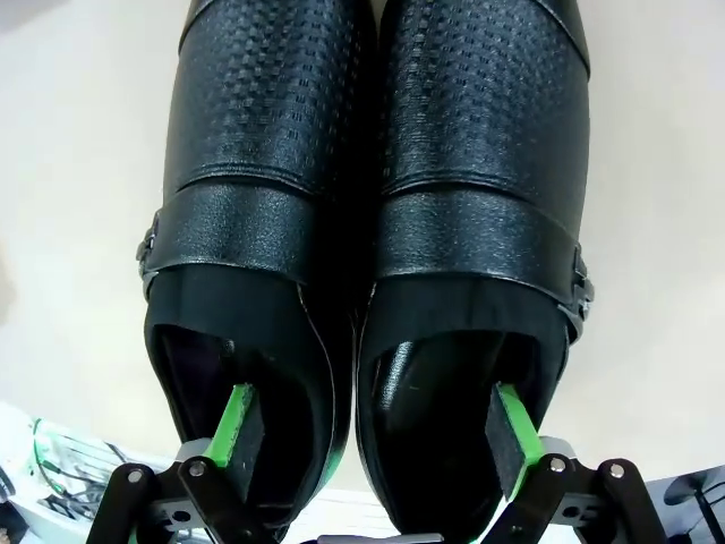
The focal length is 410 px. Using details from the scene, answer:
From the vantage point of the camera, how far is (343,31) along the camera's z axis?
4.54 inches

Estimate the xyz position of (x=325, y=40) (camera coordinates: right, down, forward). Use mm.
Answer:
(-12, -75, 113)

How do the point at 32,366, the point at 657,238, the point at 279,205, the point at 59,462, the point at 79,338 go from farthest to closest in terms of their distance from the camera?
the point at 59,462
the point at 32,366
the point at 79,338
the point at 657,238
the point at 279,205

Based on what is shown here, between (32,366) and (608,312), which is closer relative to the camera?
(608,312)

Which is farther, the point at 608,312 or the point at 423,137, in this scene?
the point at 608,312

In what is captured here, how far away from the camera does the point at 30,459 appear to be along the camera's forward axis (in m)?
0.46

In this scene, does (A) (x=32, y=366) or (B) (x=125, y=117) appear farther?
(A) (x=32, y=366)

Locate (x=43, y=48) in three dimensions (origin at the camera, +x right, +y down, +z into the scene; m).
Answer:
(-0.189, -0.137, 0.159)

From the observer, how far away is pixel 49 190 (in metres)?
0.20

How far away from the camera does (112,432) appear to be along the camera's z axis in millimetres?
273

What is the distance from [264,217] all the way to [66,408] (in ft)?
1.01

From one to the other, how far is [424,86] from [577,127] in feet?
0.18

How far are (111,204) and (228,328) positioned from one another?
0.15 metres

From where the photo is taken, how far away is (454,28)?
0.352 feet

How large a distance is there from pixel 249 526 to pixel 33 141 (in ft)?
0.83

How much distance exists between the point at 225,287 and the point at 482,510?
113mm

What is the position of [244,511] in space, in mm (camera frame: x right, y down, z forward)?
(-25, 49, 75)

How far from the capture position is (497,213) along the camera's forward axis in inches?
4.03

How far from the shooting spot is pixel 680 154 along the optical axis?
6.09 inches

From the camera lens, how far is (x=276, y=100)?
110mm

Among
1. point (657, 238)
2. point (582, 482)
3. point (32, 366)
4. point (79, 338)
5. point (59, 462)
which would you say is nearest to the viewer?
point (582, 482)

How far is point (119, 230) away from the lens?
0.660 ft

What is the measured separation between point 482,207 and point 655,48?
0.15 m
